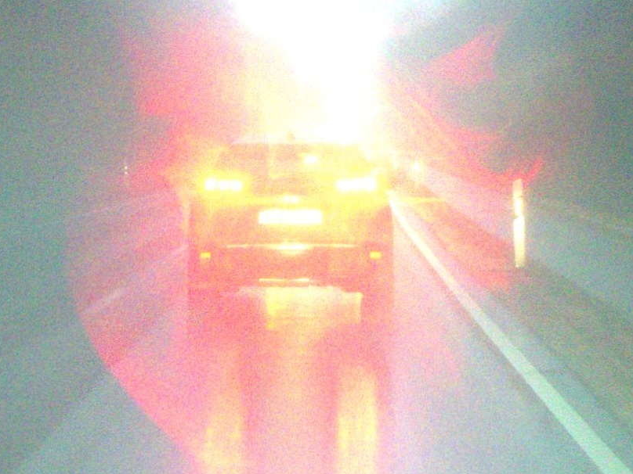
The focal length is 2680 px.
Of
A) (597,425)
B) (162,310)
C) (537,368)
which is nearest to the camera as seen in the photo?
(597,425)

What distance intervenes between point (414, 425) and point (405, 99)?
8.58 ft

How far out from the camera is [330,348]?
21.7m

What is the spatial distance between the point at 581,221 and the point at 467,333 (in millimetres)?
10915

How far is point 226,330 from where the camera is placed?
21680 millimetres

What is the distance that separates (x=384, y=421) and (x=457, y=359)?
768 mm

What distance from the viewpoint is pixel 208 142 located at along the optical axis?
71.4ft

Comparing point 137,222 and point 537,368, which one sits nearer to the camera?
point 537,368

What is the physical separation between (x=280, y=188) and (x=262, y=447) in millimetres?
2071

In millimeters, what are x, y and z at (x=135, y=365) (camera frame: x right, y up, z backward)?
(-1453, -1029, -21613)

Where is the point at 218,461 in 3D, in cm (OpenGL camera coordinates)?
(-78, -179, -2152)

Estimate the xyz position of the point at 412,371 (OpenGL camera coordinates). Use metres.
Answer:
(0.78, -1.08, -21.81)

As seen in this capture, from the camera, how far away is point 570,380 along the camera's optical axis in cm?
1665

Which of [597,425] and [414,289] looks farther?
[414,289]

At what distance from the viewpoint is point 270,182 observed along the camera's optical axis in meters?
21.6

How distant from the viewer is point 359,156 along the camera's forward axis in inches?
850

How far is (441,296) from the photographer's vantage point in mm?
21791

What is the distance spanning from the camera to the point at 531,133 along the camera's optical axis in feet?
106

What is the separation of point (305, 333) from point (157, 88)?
2.30 metres

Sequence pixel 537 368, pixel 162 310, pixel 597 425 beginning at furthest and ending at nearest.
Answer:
1. pixel 162 310
2. pixel 537 368
3. pixel 597 425

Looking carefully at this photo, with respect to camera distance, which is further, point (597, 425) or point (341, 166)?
point (341, 166)

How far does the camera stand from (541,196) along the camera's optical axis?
32291mm

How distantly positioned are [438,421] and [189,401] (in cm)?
201
